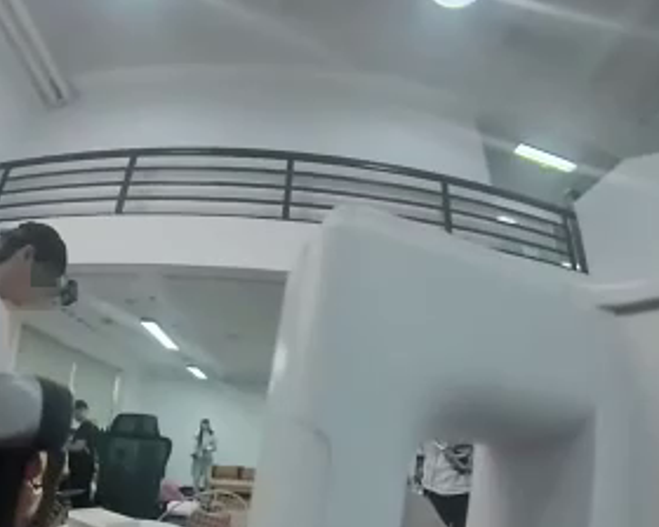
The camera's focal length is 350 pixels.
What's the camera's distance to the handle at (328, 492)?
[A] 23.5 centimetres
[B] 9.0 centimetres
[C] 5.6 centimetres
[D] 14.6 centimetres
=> C
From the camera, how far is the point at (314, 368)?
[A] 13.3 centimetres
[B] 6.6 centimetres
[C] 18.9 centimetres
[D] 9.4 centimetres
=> B
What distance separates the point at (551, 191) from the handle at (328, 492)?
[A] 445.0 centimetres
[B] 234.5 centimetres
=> A
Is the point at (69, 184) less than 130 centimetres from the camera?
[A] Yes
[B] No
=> B
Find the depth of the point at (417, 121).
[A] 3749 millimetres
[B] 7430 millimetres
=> A
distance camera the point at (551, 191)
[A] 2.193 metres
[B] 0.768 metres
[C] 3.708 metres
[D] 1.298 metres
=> C
